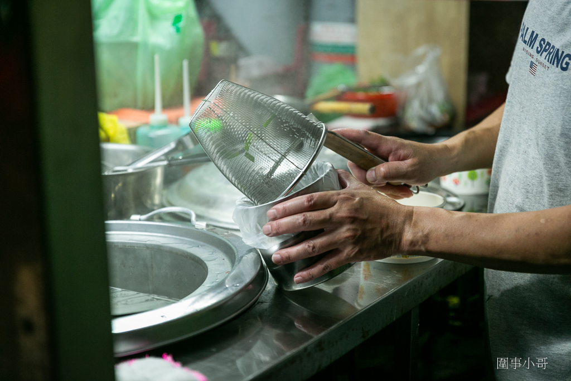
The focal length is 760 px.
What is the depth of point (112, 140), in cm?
140.7
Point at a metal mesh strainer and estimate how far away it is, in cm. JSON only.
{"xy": [256, 140], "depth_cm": 85.9}
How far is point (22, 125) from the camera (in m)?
0.552
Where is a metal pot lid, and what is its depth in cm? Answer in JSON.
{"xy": [179, 278], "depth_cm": 96.0}
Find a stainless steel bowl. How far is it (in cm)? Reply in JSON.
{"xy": [296, 266], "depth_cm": 84.9}
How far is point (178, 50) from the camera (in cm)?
159.9
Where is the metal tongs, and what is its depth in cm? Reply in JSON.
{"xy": [172, 153], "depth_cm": 122.7}
